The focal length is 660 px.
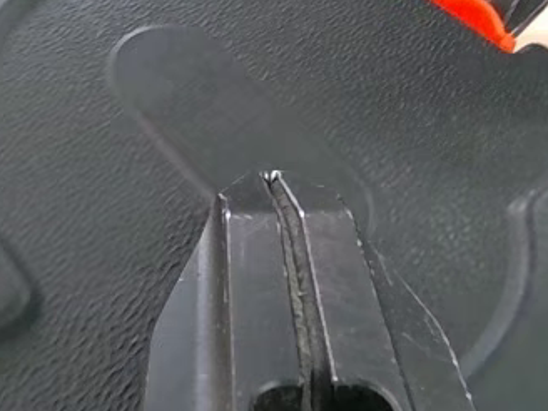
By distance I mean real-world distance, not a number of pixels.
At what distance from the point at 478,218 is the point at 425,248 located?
13mm

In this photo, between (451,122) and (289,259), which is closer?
(289,259)

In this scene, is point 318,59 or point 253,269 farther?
point 318,59

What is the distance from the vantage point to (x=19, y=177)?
0.110m

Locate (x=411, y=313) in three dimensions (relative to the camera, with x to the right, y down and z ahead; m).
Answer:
(0.014, 0.011, 0.068)

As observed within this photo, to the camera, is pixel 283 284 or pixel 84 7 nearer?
pixel 283 284

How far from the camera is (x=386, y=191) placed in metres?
0.119

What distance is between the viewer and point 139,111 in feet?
0.395

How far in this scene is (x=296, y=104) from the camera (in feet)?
0.417

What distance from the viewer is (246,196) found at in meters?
0.087

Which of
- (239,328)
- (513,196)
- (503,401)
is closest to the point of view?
(239,328)

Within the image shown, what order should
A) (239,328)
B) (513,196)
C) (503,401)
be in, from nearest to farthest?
1. (239,328)
2. (503,401)
3. (513,196)

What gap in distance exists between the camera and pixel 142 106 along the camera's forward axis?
0.121 metres

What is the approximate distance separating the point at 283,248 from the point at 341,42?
0.255 ft

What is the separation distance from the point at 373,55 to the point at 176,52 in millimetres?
41

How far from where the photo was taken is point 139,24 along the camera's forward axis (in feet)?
0.435

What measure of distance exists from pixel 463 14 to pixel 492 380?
0.283 feet

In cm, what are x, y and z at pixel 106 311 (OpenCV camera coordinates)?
(-2.6, 1.6, 10.0)

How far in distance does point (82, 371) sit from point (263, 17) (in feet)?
0.269

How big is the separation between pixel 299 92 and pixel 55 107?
4.7cm

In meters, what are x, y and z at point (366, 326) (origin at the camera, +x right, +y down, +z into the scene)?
(0.009, 0.011, 0.065)

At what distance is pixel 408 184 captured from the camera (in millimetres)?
121

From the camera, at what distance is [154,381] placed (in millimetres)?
61
